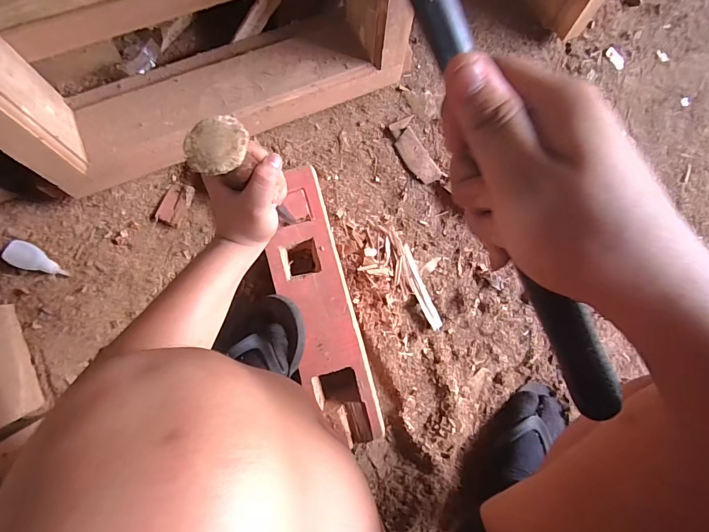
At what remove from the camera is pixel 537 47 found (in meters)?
0.632

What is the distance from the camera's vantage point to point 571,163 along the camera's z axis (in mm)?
138

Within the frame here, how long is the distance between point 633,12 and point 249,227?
76.6cm

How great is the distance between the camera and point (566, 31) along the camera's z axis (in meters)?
0.599

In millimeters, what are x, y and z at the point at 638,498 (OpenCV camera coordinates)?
(189, 155, 257)

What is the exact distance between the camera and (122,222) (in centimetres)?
55.1

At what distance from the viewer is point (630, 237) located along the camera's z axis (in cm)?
13.8

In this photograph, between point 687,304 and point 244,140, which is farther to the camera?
point 244,140

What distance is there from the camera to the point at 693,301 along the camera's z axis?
13.9cm

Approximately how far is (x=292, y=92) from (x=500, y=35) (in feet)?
1.197

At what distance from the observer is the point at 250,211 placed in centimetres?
34.2

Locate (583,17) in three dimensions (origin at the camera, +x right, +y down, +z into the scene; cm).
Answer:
(34.3, -37.1, 57.7)

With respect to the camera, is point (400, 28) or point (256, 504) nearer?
point (256, 504)

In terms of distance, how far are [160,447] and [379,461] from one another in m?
0.558

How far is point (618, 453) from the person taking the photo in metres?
0.287

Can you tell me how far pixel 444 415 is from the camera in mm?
614

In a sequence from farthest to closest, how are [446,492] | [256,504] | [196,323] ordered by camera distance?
[446,492] → [196,323] → [256,504]

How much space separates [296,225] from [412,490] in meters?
0.442

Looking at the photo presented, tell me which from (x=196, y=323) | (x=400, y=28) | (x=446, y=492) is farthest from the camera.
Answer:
(x=446, y=492)

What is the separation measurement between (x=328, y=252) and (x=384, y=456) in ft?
1.126

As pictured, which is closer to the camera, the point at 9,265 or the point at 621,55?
the point at 9,265

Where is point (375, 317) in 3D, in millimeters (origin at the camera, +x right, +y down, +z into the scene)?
(33, 81, 600)

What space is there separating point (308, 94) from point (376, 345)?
0.382m
